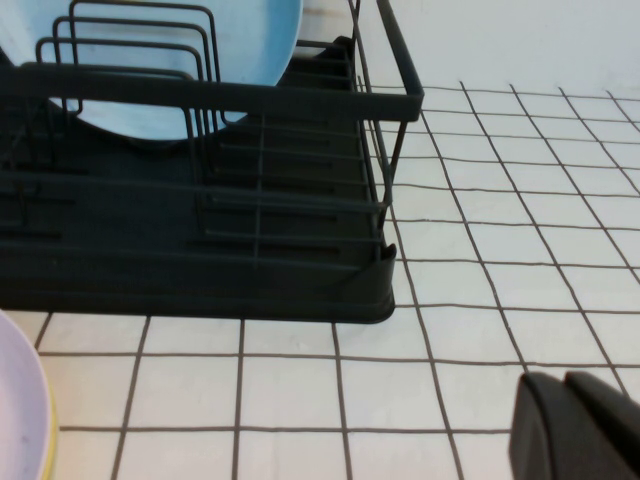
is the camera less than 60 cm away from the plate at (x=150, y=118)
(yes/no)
Yes.
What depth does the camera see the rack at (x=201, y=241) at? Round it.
~37 cm.
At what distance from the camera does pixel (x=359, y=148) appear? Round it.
~47 cm.
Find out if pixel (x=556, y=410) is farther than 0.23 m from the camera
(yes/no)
No.
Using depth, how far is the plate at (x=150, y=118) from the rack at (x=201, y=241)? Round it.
~10 cm.
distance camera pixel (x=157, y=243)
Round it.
~37 cm.
